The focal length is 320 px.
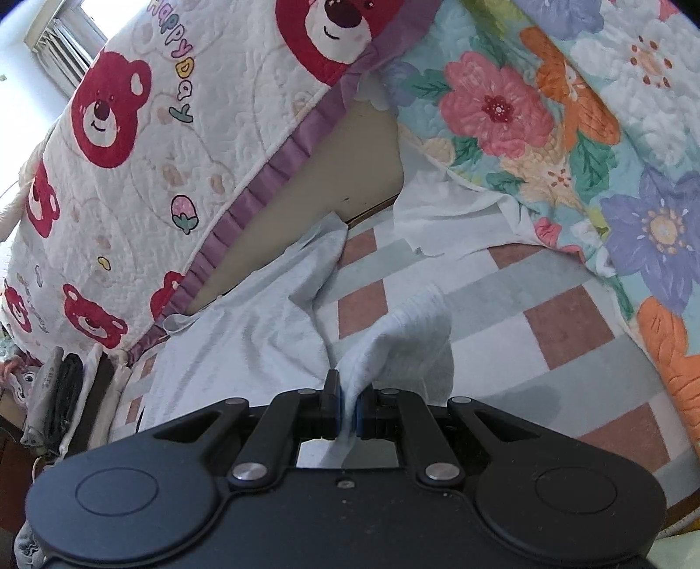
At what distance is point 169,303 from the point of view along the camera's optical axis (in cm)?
68.6

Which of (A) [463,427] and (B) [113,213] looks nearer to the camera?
(A) [463,427]

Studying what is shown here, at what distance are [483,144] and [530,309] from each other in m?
0.254

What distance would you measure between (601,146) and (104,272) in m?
0.943

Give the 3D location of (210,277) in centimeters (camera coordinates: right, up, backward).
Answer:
(-28.5, 5.4, -63.6)

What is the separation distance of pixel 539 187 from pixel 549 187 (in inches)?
0.52

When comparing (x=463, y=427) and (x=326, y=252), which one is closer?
(x=463, y=427)

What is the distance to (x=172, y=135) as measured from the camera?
43.1 centimetres

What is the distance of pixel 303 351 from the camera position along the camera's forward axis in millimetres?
417

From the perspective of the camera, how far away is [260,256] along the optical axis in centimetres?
60.7

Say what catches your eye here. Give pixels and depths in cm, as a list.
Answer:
- checked floor mat [502, 315]: 28.7 cm
- floral quilt [568, 131]: 27.7 cm
- pale blue garment [245, 333]: 52.3 cm
- bear-print bed cover [144, 145]: 43.7 cm

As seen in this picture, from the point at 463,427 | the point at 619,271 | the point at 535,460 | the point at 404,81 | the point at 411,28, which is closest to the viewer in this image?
the point at 535,460

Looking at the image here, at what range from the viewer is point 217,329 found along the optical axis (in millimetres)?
594

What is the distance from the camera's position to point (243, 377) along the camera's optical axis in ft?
1.486

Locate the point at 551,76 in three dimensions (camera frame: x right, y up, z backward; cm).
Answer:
(25.6, 28.2, -26.8)

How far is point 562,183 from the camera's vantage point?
310 millimetres

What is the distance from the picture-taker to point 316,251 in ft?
1.809

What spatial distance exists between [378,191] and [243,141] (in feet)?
0.777
